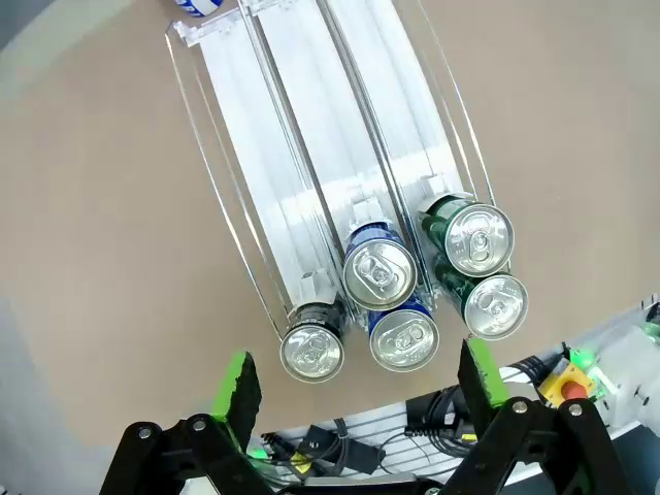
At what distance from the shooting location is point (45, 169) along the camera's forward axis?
40.7cm

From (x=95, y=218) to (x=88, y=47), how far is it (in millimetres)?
232

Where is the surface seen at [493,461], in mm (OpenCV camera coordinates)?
(40, 51, 74)

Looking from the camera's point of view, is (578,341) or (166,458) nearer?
(166,458)

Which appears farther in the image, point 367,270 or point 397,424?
point 397,424

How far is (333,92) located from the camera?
1.179 feet

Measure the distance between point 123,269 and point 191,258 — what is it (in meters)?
0.103

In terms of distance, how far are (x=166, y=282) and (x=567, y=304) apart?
19.38 inches

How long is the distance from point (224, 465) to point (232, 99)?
36.5 centimetres

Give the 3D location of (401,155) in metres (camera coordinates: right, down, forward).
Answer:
(0.073, -0.098, 0.368)

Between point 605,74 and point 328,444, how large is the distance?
0.713 m

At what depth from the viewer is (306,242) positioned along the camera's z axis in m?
0.394

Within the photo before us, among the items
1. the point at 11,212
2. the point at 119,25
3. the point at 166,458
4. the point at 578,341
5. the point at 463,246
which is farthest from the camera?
the point at 578,341

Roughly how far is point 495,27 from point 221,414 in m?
0.435

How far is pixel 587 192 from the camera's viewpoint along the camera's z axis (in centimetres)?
36.3

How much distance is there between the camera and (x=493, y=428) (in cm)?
8.6

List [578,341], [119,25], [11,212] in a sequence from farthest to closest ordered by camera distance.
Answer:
1. [578,341]
2. [11,212]
3. [119,25]

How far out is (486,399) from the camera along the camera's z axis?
0.335 feet

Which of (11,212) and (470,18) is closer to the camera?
(470,18)

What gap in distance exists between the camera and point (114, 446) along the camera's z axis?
50.0cm

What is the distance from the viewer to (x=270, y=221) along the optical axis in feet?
1.282

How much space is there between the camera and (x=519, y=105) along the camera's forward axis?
1.154 feet

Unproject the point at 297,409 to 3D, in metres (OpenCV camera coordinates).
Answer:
(-0.041, 0.202, 0.448)
